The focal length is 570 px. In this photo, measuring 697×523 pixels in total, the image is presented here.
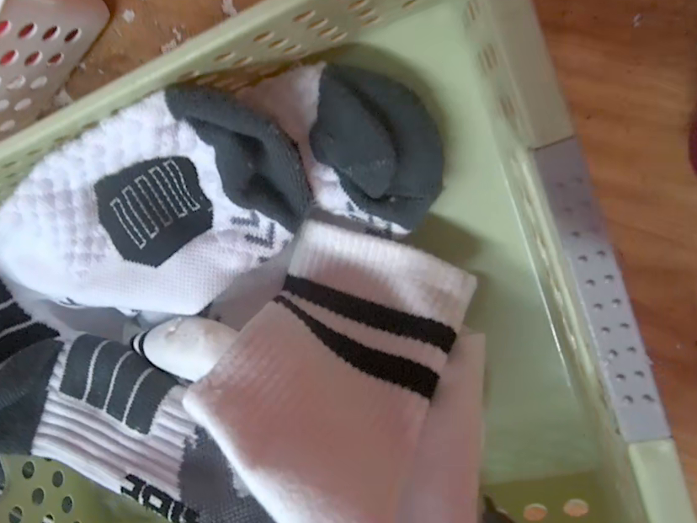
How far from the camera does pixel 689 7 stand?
225mm

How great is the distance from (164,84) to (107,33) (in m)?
0.107

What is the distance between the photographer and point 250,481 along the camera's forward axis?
17.5 cm

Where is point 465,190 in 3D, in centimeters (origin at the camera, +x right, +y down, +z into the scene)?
(4.5, -2.8, 24.6)

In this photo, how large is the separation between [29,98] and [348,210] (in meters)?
0.168

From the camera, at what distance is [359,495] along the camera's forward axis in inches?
6.93

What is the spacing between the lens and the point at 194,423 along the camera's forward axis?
0.740 ft

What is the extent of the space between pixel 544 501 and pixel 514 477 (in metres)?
0.016

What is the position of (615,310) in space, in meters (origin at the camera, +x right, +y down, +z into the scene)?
(0.068, 0.011, 0.168)

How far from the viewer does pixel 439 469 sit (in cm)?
19.9

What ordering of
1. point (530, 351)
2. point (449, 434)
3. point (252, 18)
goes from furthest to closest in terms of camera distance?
1. point (530, 351)
2. point (449, 434)
3. point (252, 18)

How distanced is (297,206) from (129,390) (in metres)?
0.105

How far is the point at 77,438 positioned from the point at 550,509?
0.198 m

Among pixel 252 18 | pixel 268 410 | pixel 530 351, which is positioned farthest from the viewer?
pixel 530 351

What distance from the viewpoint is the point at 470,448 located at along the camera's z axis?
0.695 ft

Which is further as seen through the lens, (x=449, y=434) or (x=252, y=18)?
(x=449, y=434)

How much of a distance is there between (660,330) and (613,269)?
10.2 cm

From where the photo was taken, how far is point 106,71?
26.8cm

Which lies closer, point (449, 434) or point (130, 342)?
point (449, 434)

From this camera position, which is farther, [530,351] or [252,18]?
[530,351]

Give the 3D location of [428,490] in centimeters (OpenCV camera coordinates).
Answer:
(2.2, 6.7, 19.3)

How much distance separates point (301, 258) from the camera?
24.3cm

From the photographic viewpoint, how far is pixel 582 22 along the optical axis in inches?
9.07
